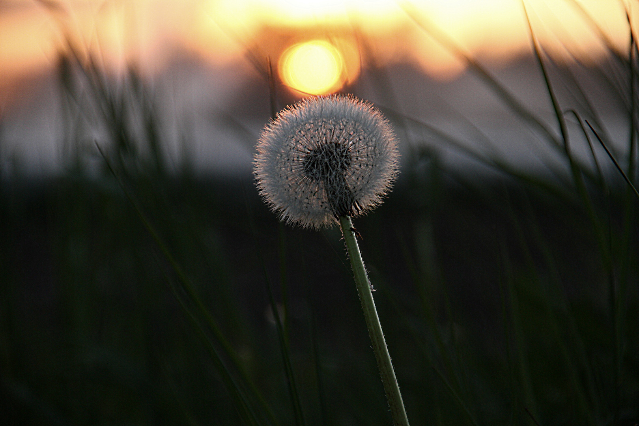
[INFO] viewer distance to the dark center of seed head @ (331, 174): 6.5 in.
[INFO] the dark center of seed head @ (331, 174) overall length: 0.9 in.
